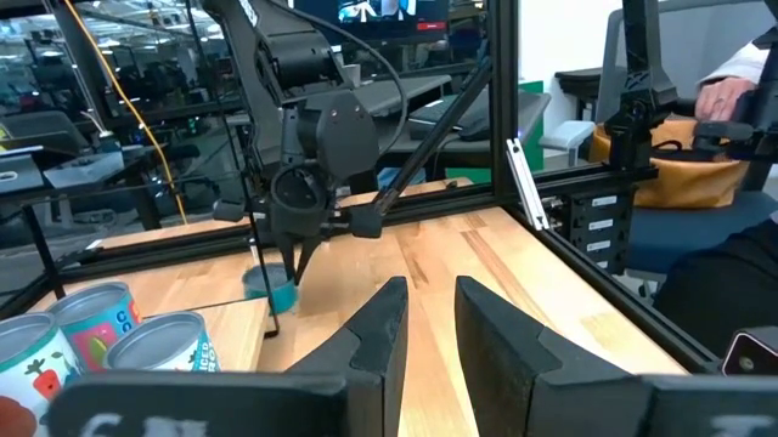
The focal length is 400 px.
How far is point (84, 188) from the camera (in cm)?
157.1
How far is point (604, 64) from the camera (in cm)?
127.1
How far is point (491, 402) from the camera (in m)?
0.08
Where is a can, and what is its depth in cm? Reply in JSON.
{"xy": [168, 345], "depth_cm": 27.7}
